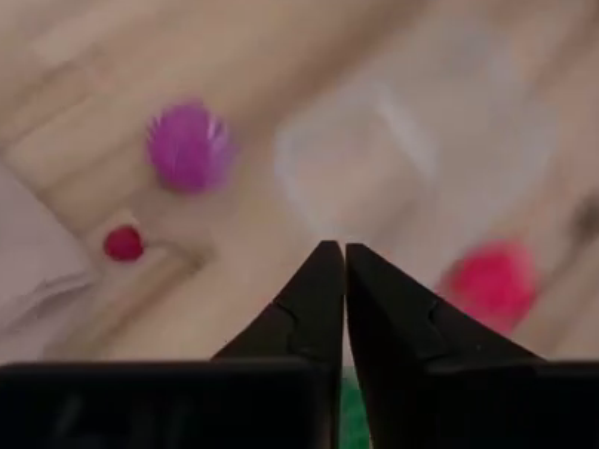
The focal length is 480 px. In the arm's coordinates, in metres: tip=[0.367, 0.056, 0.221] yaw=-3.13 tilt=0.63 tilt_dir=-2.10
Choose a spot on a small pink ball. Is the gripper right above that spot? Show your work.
Small pink ball: pixel (190, 150)
Going straight down, the gripper lands at: (197, 275)
Gap right in the image ≈ -0.013 m
Gap up in the image ≈ 0.073 m
Image right, in the arm's axes = (cos(yaw), sin(yaw)) = (cos(-3.13), sin(-3.13)) = (-1.000, -0.012)
Image up, in the arm's axes = (-sin(yaw), cos(yaw)) = (0.012, -1.000)
Move = gap right · image right + gap up · image up = -0.013 · (-1.000, -0.012) + 0.073 · (0.012, -1.000) = (0.014, -0.073) m
Goal = tip + move = (0.367, 0.056) + (0.014, -0.073) = (0.381, -0.017) m
Distance to move = √(0.014² + (-0.073)²) = 0.074 m
Lined up (within 0.02 m)? 0.074 ≥ 0.02, so no
